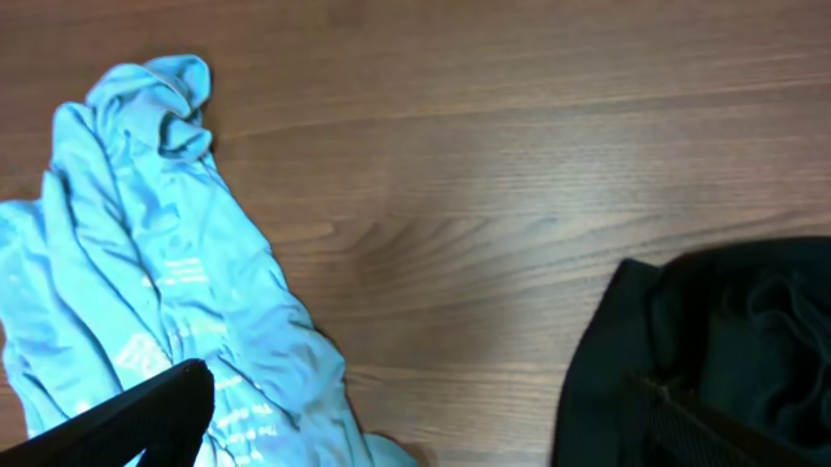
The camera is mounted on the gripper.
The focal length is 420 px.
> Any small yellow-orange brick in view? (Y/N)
N
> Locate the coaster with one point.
I don't see a coaster.
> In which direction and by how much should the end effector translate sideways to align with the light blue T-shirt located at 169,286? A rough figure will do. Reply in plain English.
About 224 millimeters left, I think.
